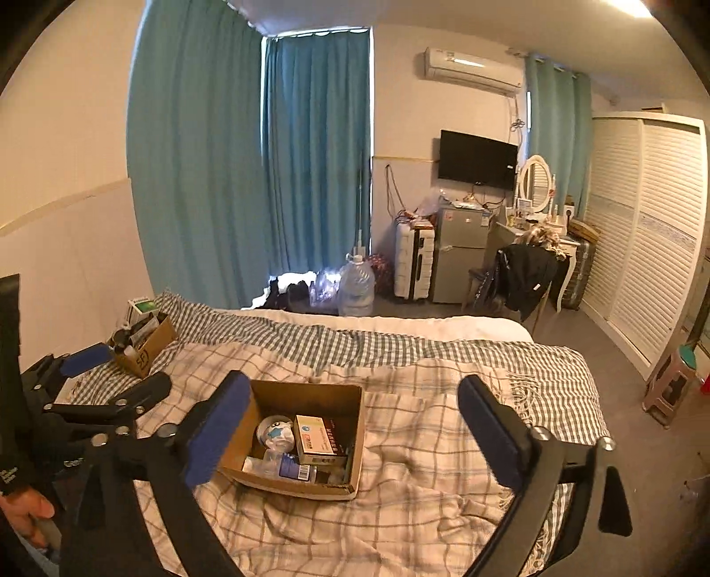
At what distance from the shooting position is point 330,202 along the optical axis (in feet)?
7.55

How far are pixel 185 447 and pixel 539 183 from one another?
275.6 cm

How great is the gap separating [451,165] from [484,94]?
2.661 ft

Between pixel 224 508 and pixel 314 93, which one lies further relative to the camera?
pixel 314 93

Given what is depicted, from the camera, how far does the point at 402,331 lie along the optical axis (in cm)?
85.6

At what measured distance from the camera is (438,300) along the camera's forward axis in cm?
218.7

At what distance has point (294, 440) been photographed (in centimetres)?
41.5

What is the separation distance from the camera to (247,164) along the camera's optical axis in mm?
1797

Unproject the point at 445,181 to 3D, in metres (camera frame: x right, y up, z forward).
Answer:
(0.779, 0.996, 2.109)

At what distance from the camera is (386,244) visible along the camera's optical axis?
7.973ft

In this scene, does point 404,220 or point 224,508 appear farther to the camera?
point 404,220

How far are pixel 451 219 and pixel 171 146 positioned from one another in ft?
6.12

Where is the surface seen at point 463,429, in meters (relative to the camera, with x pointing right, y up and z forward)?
(0.208, -0.252, 0.450)

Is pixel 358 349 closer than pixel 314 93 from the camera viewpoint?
Yes

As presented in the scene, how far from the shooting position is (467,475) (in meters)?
0.36

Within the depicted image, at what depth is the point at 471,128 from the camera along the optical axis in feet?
6.12

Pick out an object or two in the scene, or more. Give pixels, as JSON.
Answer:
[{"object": "stool", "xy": [670, 391]}]

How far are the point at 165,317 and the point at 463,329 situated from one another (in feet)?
3.14
